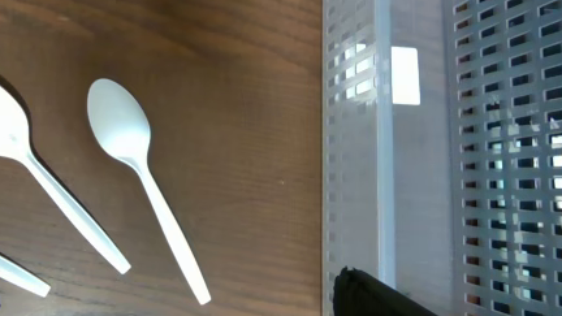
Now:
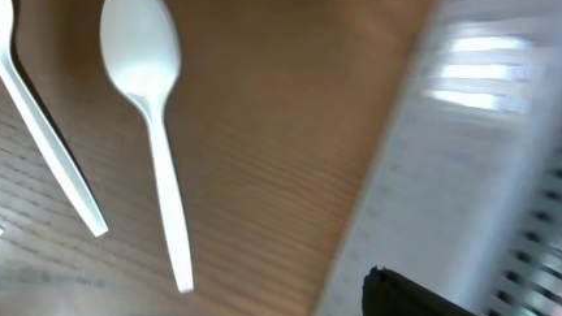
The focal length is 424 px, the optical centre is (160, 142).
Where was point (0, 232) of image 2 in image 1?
[48, 288]
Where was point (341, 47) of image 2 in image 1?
[264, 86]
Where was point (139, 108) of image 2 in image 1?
[130, 166]
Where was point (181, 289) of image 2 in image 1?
[202, 303]
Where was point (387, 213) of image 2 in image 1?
[339, 193]
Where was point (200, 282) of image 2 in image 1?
[217, 294]
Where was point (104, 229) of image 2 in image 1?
[128, 267]
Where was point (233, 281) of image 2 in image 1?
[244, 287]
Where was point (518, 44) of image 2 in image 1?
[363, 45]
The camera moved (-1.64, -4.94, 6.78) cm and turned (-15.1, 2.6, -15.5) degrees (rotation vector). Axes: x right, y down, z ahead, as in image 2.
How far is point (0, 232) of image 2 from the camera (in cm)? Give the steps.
In image 1: (48, 288)
Lens distortion: small
With the camera's turn undone = (48, 288) rotated by (15.1, -2.6, 15.5) degrees = (13, 137)
Disparity in y = 137 - 232 = -95 px
Pixels from centre = 137 - 142 = -5 px
Depth = (focal length * move down - pixels from centre * move ahead) / disparity = (424 * (-4.94) - (-5) * 6.78) / (-95) = (-2094.56 - (-33.9)) / (-95) = -2060.66 / (-95) = 21.7 cm
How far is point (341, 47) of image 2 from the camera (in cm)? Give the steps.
In image 1: (264, 86)
Lens distortion: small
With the camera's turn undone = (264, 86) rotated by (15.1, -2.6, 15.5) degrees = (277, -2)
Disparity in x = 277 - 341 = -64 px
Pixels from centre = 277 - 160 = 117 px
Depth = (focal length * move right - pixels from centre * move ahead) / disparity = (424 * (-1.64) - 117 * 6.78) / (-64) = (-695.36 - 793.26) / (-64) = -1488.62 / (-64) = 23.3 cm
